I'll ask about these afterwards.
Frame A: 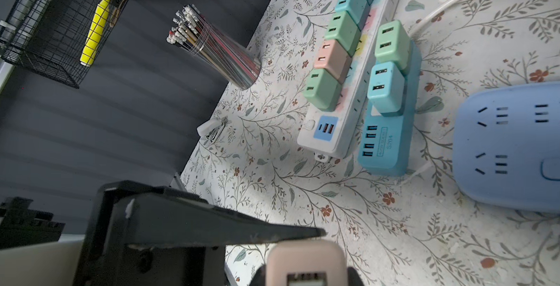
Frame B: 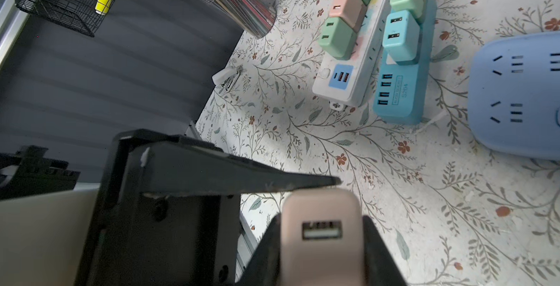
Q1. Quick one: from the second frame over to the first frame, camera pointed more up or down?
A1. up

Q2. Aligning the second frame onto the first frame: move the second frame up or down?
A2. down

